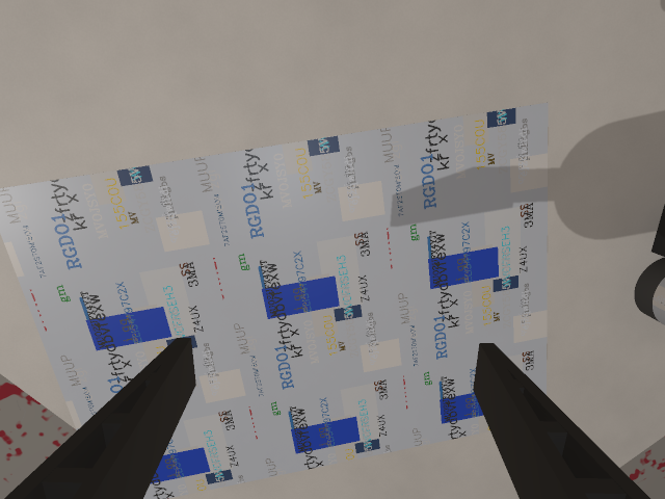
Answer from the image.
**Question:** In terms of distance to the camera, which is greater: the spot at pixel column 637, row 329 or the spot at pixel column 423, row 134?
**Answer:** spot at pixel column 637, row 329

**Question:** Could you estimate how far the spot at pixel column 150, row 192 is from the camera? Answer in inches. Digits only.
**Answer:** 9.3

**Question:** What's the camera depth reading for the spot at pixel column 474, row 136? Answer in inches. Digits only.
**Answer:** 9.8

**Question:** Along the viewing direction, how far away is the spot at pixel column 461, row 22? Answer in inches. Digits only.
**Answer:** 9.1

